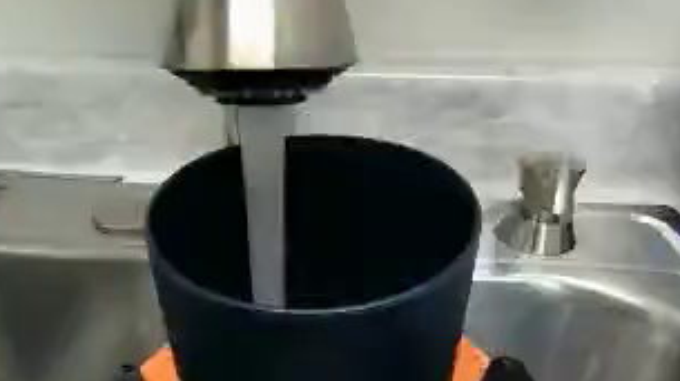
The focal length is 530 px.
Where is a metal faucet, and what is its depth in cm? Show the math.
Pixel: (538, 228)
Endpoints: (532, 252), (547, 152)
Span in pixels = √((547 − 532)² + (252 − 152)²) = 101 px
True span ≈ 6.5 cm
Distance from the camera = focal length × true span ÷ span in pixels = 530 × 6.5 ÷ 101 = 34.1 cm
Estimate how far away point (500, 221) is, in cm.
37.8
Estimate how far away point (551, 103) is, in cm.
40.2
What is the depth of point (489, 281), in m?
0.32
